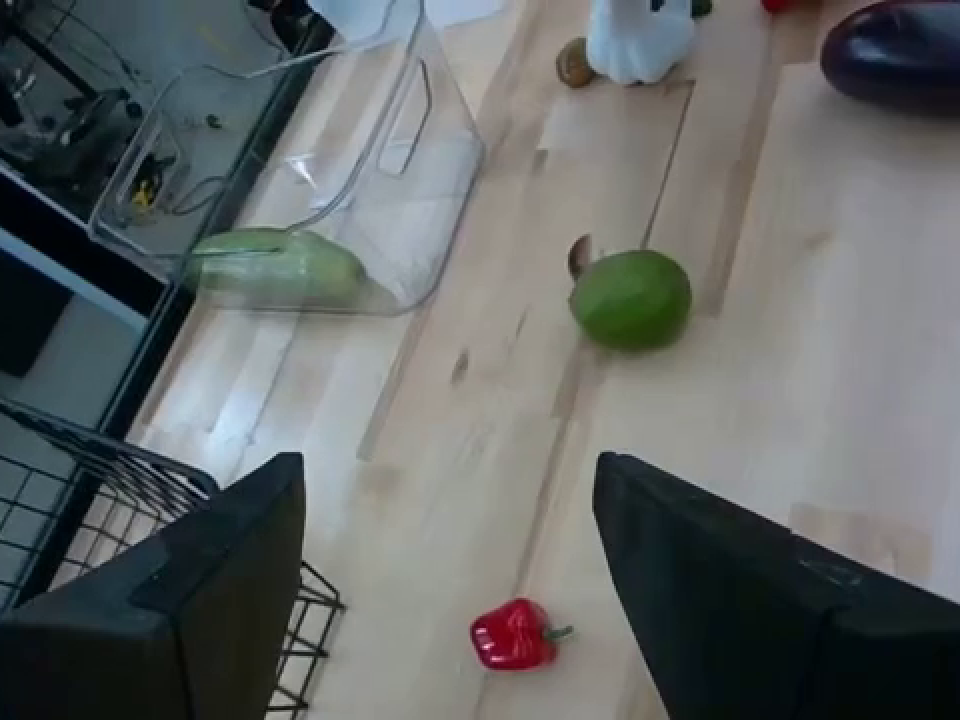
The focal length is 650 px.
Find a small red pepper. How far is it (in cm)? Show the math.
Pixel: (519, 635)
Edge pixels: (476, 650), (550, 625)
Apparent span = √((550 - 476)² + (650 - 625)²) = 78 px
Actual span ≈ 3.3 cm
Depth = focal length × actual span / apparent span = 650 × 3.3 / 78 = 27.5 cm
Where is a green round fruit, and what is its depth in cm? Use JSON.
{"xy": [631, 297], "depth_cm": 28.8}
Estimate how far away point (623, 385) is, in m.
0.312
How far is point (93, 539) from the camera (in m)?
0.475
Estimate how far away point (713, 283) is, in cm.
31.1
